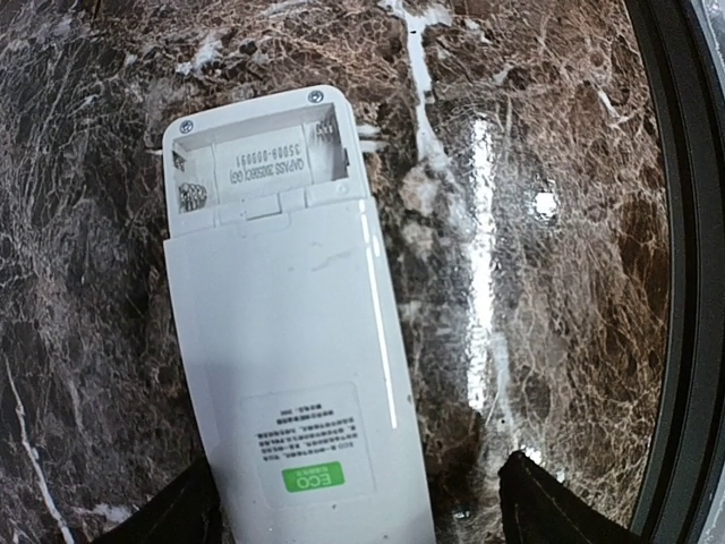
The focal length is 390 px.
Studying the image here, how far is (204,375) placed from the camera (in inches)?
3.41

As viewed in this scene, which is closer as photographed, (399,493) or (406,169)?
(399,493)

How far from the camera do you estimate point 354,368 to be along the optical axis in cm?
8.9

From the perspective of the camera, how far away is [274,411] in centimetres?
8.7

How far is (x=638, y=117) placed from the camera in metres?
0.11

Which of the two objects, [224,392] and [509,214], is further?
[509,214]

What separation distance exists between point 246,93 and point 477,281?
0.295ft

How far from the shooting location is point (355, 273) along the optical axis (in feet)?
0.30

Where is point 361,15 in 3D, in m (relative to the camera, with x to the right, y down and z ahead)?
(0.003, -0.087, 0.111)

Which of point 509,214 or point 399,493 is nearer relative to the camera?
point 399,493

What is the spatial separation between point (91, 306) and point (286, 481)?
0.264 feet

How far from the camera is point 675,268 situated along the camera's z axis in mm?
109

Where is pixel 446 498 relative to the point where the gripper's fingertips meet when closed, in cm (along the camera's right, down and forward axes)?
(2.7, 1.5, 1.1)

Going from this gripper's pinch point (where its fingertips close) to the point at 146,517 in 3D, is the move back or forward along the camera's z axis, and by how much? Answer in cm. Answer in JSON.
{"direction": "back", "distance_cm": 3.1}

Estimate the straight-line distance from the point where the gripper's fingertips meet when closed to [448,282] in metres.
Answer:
0.06

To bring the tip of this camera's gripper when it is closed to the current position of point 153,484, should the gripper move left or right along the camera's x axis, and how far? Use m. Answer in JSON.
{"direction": "left", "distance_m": 0.067}

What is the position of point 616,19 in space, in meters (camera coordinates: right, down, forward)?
(0.112, -0.108, 0.114)

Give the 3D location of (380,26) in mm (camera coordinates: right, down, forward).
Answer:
(9, -82, 111)

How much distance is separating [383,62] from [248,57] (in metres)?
0.04

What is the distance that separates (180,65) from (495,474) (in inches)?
6.58

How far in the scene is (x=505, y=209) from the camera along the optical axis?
108 mm

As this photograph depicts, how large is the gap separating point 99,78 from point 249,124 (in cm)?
7.2

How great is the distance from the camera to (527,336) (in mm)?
107

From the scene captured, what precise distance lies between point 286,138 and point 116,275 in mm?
67

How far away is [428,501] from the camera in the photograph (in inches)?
3.45
